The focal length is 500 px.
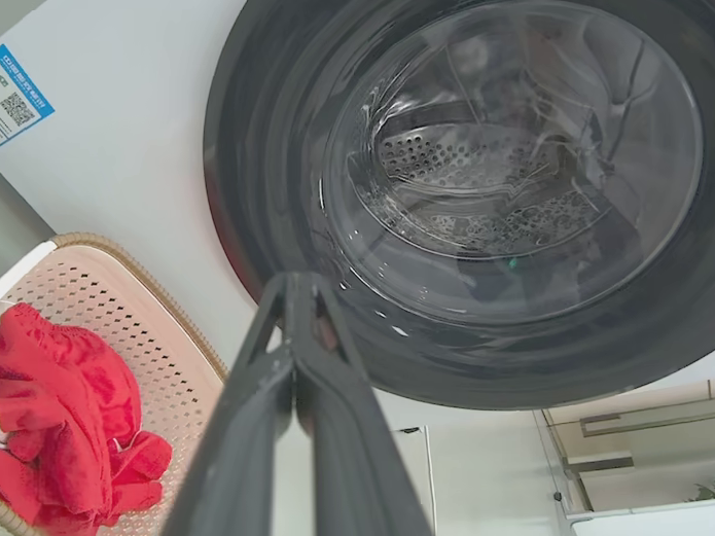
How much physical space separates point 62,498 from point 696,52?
22.30 inches

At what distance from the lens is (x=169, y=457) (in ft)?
1.70

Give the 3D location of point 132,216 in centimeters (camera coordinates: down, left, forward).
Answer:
(-5.3, 23.2, 49.6)

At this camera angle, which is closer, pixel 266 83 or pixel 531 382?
pixel 266 83

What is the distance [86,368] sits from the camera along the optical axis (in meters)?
0.44

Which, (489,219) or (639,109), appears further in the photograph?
(489,219)

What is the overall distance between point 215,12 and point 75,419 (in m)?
0.35

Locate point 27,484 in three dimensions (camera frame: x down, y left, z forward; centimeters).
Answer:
(17.4, 26.2, 36.4)

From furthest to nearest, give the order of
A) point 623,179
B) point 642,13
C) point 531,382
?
point 531,382 → point 623,179 → point 642,13

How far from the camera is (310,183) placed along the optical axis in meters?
0.45

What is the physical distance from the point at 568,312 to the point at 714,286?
0.12 meters

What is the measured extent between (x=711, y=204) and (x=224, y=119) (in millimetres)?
384

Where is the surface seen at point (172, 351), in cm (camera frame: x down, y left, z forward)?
(8.8, 19.2, 50.6)

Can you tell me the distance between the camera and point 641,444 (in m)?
4.22

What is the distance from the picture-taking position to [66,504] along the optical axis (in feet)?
1.23

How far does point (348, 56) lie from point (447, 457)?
1.54 m

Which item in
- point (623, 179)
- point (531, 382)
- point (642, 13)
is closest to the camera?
point (642, 13)

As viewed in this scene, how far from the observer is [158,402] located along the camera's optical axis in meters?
0.54

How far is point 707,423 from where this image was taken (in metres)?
4.16

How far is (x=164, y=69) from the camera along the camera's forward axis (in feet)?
1.34

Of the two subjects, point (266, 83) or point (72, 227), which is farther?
point (72, 227)

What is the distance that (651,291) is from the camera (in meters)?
0.47

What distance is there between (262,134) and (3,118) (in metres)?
0.27
